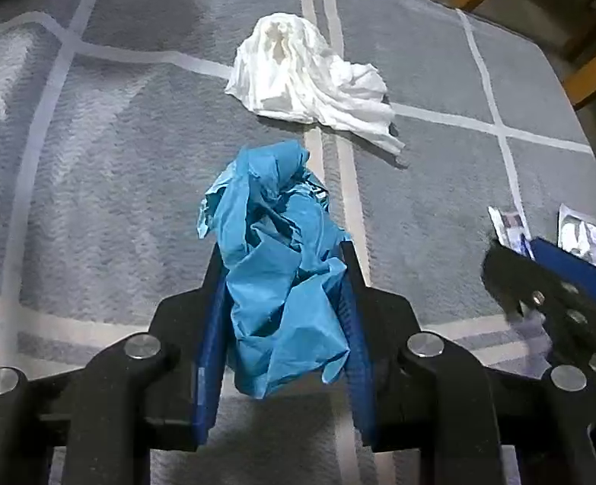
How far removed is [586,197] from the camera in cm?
28.4

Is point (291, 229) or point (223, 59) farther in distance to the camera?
point (223, 59)

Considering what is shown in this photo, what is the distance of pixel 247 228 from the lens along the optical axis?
10.6 cm

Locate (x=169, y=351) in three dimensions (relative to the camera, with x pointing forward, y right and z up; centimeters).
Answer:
(7.9, -2.2, -2.0)

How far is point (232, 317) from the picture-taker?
0.099 metres

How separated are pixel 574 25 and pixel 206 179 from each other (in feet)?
4.504

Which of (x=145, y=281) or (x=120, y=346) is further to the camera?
(x=145, y=281)

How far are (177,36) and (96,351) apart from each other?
14.2 cm

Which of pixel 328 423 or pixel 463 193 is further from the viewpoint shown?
pixel 463 193

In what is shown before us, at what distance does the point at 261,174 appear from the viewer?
0.121m

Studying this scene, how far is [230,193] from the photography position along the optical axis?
0.111 meters

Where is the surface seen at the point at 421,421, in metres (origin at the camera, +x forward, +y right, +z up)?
(0.070, 0.019, -0.029)

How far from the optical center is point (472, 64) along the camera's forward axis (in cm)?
28.7

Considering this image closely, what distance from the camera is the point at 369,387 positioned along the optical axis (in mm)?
75

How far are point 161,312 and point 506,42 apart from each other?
34.6cm

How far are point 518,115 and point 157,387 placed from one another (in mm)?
294

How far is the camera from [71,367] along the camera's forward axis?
0.131 metres

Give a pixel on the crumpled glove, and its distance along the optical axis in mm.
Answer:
(279, 265), 103 mm
